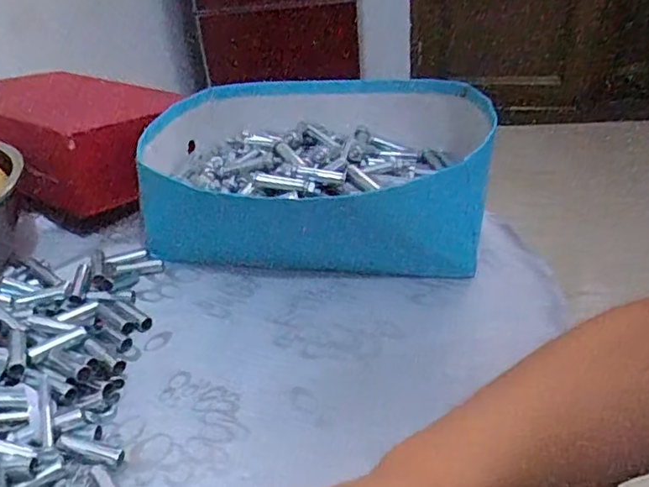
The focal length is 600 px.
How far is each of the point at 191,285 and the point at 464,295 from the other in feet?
0.714

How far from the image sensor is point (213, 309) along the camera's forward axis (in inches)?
18.28

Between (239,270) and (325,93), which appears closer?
(239,270)

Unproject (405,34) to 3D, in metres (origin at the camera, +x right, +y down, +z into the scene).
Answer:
(0.101, -0.262, 0.765)

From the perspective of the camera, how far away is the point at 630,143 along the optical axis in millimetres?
428

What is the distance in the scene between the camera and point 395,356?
0.411 meters

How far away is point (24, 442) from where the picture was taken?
34.2cm

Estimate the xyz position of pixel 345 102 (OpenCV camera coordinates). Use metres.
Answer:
(0.021, -0.145, 0.624)

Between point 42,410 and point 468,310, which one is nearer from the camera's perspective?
point 42,410

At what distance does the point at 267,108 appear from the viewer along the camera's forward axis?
2.074ft

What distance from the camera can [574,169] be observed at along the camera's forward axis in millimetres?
445

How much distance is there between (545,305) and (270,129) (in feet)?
1.093

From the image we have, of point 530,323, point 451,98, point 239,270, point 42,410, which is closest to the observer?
point 42,410

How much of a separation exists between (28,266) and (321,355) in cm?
27.1

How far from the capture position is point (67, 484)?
33.4cm

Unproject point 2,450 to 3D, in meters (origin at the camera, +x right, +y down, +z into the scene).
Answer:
(-0.181, 0.116, 0.329)

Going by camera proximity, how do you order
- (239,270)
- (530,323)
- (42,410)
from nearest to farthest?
1. (42,410)
2. (530,323)
3. (239,270)

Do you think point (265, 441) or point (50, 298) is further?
point (50, 298)

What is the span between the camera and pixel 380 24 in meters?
0.748

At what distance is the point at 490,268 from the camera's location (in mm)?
485

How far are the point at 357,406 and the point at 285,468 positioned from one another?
6.1 centimetres

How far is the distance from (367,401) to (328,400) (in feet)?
0.079

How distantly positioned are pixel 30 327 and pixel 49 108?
0.414 meters
